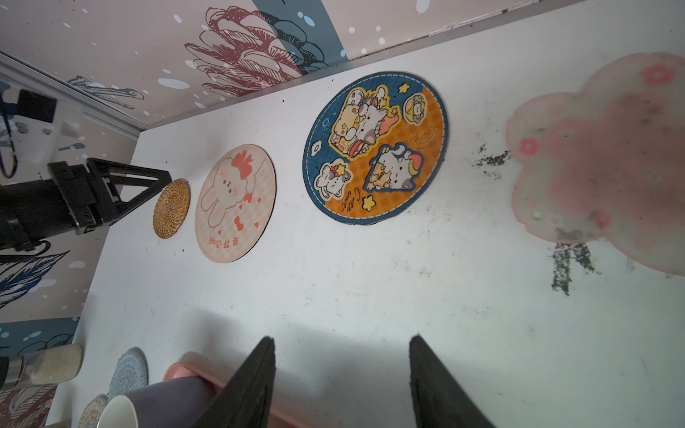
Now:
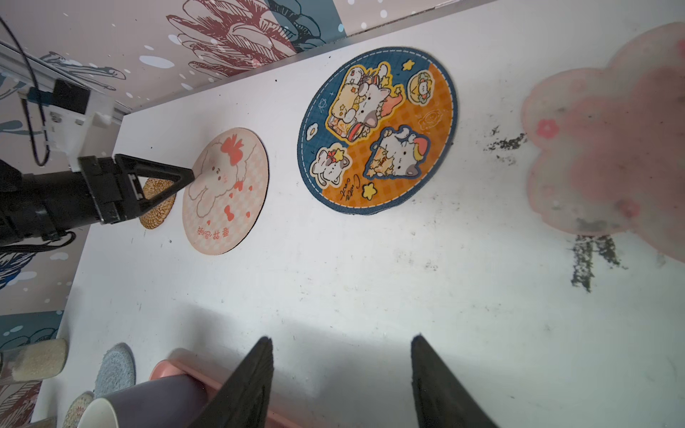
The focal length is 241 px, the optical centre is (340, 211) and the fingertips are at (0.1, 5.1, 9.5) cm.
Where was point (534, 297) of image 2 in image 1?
[518, 300]
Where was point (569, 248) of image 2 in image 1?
[549, 255]
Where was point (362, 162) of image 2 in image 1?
[362, 176]
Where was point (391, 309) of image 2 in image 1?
[389, 312]
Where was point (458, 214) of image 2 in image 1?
[449, 224]
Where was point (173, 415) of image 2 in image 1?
[185, 413]
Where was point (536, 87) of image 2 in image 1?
[518, 109]
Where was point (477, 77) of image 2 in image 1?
[466, 100]
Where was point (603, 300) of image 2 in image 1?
[580, 303]
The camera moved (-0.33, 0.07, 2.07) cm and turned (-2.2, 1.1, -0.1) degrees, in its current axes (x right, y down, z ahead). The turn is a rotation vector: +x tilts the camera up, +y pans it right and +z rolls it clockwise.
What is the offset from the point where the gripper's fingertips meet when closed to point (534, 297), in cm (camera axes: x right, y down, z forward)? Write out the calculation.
In image 1: (518, 300)
Lens distortion: small
Without the rotation = (518, 300) rotated by (2.2, -1.1, 0.1) degrees = (509, 289)
Parallax in x = 509 - 534 = -25 px
Pixels from centre = 509 - 340 = 169 px
Depth = (focal length · move right - pixels from centre · move ahead) / parallax = (241 · (-0.33) - 169 · 2.07) / (-25) = (-79.53 - 349.83) / (-25) = -429.36 / (-25) = 17.2 cm
Right of the camera ≈ 13.9 cm
Down from the camera ≈ 5.8 cm
From the fingertips = (right, down, depth) - fingertips = (13.9, 5.8, 17.2) - (0.1, 5.1, 9.5) = (13.8, 0.7, 7.7) cm
Between the fingers? no
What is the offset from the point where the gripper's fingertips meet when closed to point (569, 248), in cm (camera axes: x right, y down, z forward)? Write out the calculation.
In image 1: (549, 255)
Lens distortion: small
Without the rotation = (549, 255) rotated by (2.2, -1.1, 0.1) degrees = (540, 245)
Parallax in x = 540 - 569 = -29 px
Pixels from centre = 540 - 340 = 200 px
Depth = (focal length · move right - pixels from centre · move ahead) / parallax = (241 · (-0.33) - 200 · 2.07) / (-29) = (-79.53 - 414) / (-29) = -493.53 / (-29) = 17.0 cm
Right of the camera ≈ 16.2 cm
Down from the camera ≈ 2.4 cm
From the fingertips = (right, down, depth) - fingertips = (16.2, 2.4, 17.0) - (0.1, 5.1, 9.5) = (16.1, -2.7, 7.5) cm
Between the fingers? no
